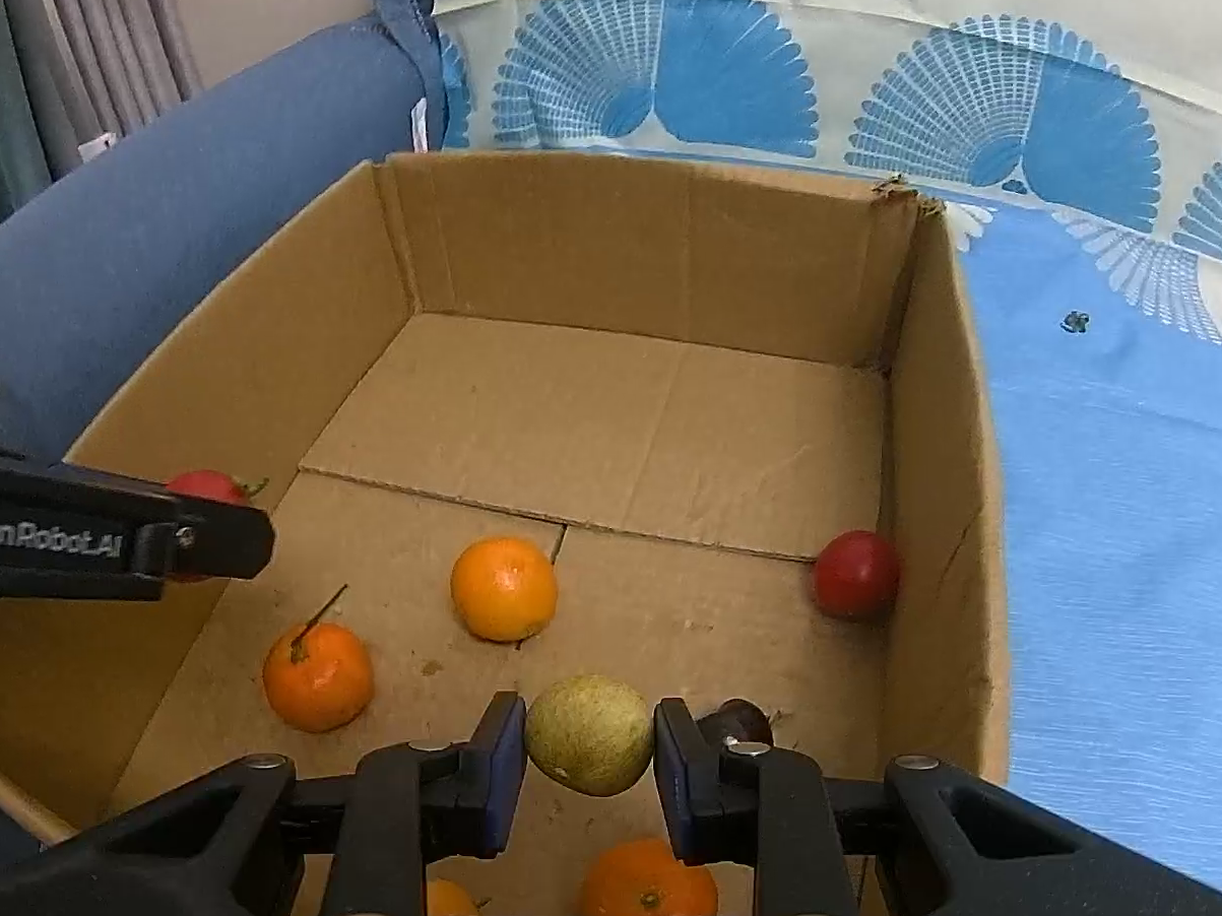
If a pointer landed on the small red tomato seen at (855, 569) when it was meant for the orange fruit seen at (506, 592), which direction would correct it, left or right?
Left

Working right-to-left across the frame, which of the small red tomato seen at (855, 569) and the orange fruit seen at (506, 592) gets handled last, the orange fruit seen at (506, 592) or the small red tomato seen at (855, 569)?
The orange fruit

